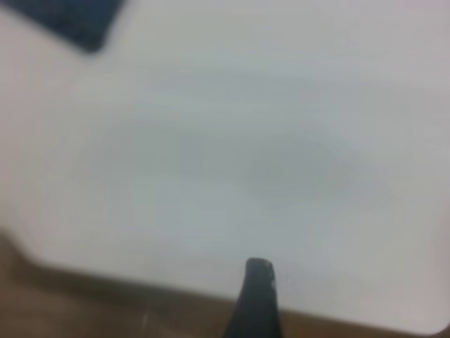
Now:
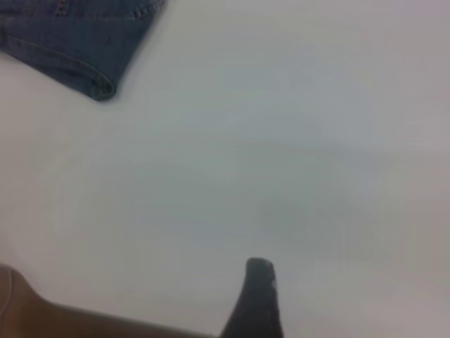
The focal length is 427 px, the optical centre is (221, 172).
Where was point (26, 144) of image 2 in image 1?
[19, 100]
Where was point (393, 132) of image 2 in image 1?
[385, 88]
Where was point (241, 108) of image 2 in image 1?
[234, 63]
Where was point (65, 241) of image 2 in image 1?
[63, 198]
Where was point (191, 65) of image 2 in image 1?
[183, 17]
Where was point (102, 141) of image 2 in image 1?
[95, 98]
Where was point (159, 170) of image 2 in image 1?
[153, 127]
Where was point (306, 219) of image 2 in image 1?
[296, 176]
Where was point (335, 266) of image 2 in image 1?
[323, 221]
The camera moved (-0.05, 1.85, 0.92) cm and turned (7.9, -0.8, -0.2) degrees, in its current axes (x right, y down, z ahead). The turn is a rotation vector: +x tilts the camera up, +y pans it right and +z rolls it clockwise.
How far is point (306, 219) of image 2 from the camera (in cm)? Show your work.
Same point in image 1: (296, 176)
Lens distortion: small
Corrected for the turn = (296, 176) rotated by (-7.9, 0.8, 0.2) degrees = (303, 236)
Parallax in y = 236 - 219 = 17 px
Pixels from centre = 236 - 172 = 64 px
Depth = (focal length × move down - pixels from centre × move ahead) / parallax = (427 × 1.85 - 64 × 0.92) / 17 = (789.95 - 58.88) / 17 = 731.07 / 17 = 43.0 cm
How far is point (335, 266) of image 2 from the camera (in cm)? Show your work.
Same point in image 1: (323, 221)
Lens distortion: small
Corrected for the turn = (323, 221) rotated by (-7.9, 0.8, 0.2) degrees = (332, 283)
Parallax in y = 283 - 266 = 17 px
Pixels from centre = 283 - 172 = 111 px
Depth = (focal length × move down - pixels from centre × move ahead) / parallax = (427 × 1.85 - 111 × 0.92) / 17 = (789.95 - 102.12) / 17 = 687.83 / 17 = 40.5 cm
